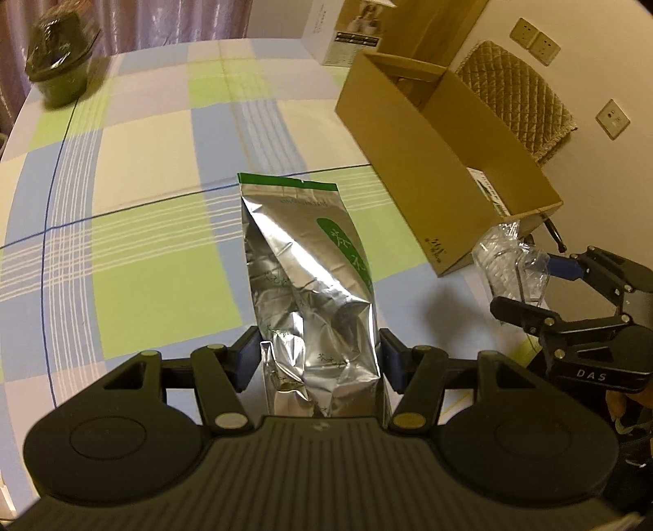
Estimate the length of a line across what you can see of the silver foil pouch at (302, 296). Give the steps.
Actual size ≈ 5.7 cm
Edges: (253, 302), (373, 288)
Size in pixels = √((373 − 253)² + (302 − 288)²) = 121 px
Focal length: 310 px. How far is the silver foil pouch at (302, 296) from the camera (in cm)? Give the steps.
Depth = focal length × actual size / size in pixels = 310 × 5.7 / 121 = 14.6 cm
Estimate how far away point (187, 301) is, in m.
0.282
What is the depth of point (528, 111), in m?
0.662
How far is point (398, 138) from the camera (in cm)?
37.6
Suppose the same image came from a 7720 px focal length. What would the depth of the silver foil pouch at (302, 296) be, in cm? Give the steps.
Depth = focal length × actual size / size in pixels = 7720 × 5.7 / 121 = 363.7 cm
